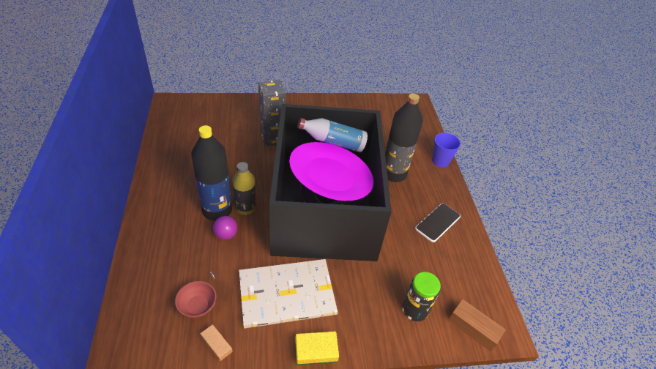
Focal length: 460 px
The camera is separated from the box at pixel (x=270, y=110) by 1.46 m.
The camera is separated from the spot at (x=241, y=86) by 2.88 m.
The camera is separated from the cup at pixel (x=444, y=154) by 1.52 m.
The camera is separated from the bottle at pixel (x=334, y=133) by 1.31 m.
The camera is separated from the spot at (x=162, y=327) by 1.11 m.
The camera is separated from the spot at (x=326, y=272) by 1.24 m.
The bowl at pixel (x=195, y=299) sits 1.16 m from the camera.
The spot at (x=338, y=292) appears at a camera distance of 1.21 m.
